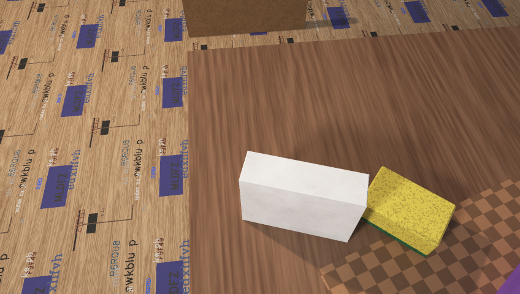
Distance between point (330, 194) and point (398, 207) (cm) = 11
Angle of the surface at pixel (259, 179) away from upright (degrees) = 90
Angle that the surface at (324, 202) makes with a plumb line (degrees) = 0
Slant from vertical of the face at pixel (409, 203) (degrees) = 90
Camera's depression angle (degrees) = 56
